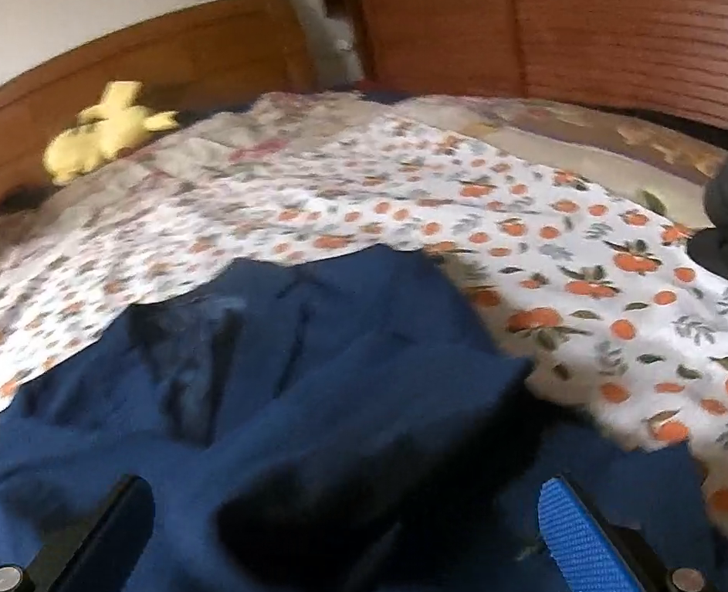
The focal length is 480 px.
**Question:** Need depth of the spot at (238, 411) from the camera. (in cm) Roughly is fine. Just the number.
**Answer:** 33

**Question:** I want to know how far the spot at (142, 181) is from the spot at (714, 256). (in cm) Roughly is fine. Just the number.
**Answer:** 133

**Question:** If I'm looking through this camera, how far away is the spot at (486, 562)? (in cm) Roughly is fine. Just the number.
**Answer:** 18

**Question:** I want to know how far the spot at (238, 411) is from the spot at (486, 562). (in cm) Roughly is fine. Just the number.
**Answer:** 21

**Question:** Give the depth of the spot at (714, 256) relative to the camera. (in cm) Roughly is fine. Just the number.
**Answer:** 32

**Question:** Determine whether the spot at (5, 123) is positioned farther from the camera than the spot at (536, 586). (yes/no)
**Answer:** Yes

